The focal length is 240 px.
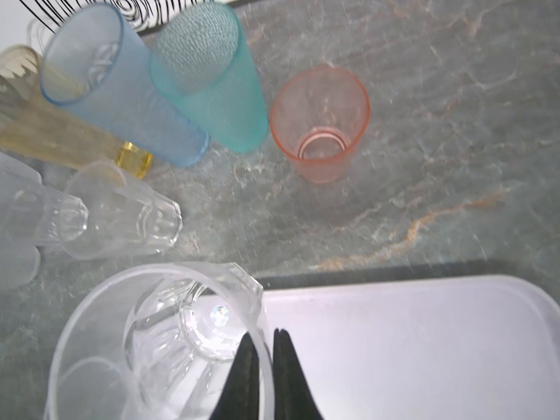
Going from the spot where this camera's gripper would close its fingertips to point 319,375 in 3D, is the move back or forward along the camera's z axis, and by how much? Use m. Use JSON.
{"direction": "forward", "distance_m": 0.120}

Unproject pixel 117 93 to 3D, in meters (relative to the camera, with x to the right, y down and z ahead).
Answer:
(-0.120, -0.080, 0.165)

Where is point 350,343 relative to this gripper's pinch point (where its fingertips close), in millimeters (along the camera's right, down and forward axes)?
(69, 61, 120)

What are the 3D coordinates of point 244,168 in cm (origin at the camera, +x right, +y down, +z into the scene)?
(-4.2, -4.5, 27.3)

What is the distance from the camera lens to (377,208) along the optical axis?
0.764ft

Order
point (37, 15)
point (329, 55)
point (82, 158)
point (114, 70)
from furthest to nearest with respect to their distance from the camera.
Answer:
point (37, 15) > point (329, 55) > point (82, 158) > point (114, 70)

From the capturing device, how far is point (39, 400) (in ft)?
0.907

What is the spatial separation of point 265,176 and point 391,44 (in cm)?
19.0

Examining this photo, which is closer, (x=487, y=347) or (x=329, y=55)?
(x=487, y=347)

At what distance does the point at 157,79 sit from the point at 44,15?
0.424 metres

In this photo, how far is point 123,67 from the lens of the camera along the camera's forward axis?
160 mm

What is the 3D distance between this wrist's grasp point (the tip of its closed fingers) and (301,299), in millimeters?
142

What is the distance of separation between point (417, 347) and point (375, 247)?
8.1cm

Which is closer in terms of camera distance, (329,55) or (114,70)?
(114,70)

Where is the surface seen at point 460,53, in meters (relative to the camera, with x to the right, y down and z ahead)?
(0.177, -0.144, 0.244)

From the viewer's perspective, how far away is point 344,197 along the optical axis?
0.792 ft

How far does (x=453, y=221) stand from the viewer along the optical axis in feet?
0.713

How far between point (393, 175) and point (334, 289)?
0.117m

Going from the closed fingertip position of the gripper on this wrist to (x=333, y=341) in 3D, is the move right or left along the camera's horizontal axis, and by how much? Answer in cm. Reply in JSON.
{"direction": "right", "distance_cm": 5.5}

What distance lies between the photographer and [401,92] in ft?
0.817

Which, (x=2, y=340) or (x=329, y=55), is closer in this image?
(x=329, y=55)

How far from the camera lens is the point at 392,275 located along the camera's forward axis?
0.720 feet

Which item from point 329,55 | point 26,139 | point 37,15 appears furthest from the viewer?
point 37,15

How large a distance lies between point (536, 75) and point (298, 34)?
0.234 metres

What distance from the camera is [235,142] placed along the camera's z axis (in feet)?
0.814

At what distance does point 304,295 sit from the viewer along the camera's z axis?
0.230 metres

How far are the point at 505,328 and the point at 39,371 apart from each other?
0.504 meters
